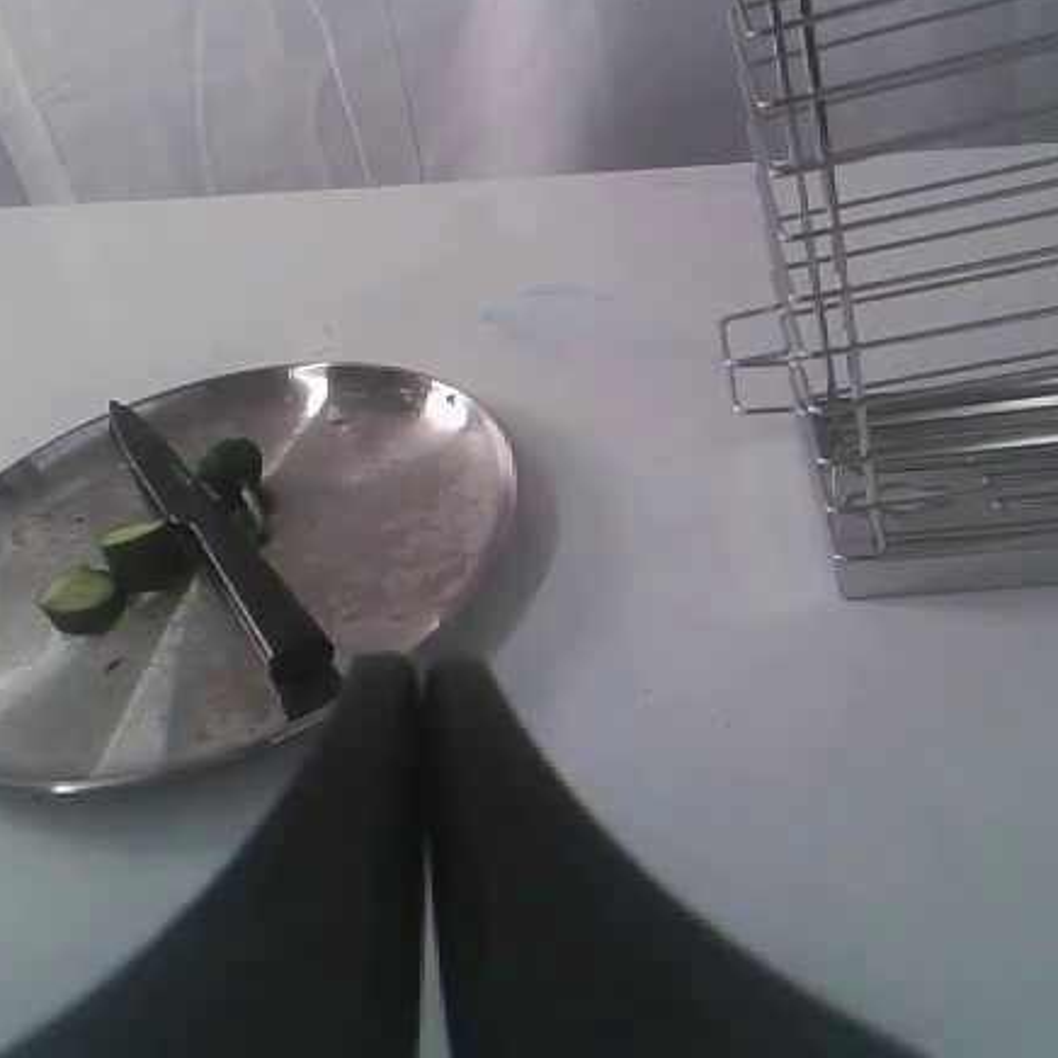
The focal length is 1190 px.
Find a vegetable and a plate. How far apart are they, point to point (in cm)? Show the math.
Vegetable: pixel (86, 603), depth ≈ 47.0 cm
Plate: pixel (387, 464), depth ≈ 52.5 cm
Difference in the image plane ≈ 12.8 cm
Depth difference = 52.5 - 47.0 = 5.5 cm
Total distance = √(difference in the image plane² + depth difference²) = √(12.8² + 5.5²) = 13.9 cm
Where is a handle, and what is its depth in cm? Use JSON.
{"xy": [289, 639], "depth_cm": 40.4}
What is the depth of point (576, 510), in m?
0.479
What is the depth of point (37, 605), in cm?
48.2
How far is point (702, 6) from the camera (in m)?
0.715
